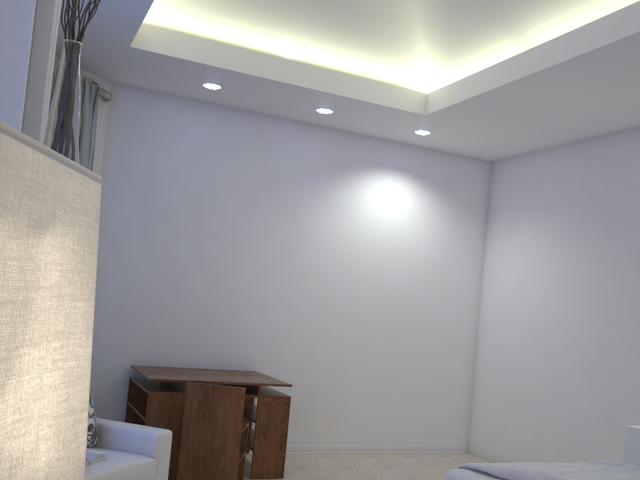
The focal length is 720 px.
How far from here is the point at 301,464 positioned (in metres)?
4.98

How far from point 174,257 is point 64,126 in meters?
4.07

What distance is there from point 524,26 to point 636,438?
94.6 inches

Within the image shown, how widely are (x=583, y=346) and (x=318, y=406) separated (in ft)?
6.58

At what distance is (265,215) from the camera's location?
5388mm

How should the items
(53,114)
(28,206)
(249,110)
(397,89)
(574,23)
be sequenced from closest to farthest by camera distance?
(28,206)
(53,114)
(574,23)
(397,89)
(249,110)

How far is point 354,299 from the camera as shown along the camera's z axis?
5.64 meters

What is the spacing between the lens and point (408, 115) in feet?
16.6

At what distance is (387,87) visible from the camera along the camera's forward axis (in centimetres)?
489

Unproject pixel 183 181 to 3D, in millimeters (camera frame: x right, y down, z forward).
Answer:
(-966, -411, 5160)

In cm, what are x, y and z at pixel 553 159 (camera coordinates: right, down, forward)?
(179, -62, 549)

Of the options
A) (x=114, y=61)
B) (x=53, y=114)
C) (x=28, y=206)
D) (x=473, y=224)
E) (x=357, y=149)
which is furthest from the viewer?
(x=473, y=224)

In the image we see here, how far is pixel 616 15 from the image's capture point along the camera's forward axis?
3.44 metres

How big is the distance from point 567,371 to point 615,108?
1862 mm

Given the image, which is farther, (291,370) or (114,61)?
(291,370)

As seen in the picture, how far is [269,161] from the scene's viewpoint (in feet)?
17.8

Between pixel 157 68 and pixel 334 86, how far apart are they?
111 cm

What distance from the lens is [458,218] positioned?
6.06 m

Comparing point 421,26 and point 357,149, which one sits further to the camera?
point 357,149

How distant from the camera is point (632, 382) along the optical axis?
4499 millimetres

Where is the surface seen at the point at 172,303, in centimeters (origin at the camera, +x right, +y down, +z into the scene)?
(-103, 45, 508)

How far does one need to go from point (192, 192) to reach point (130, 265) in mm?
674

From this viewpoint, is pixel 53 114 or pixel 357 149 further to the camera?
pixel 357 149
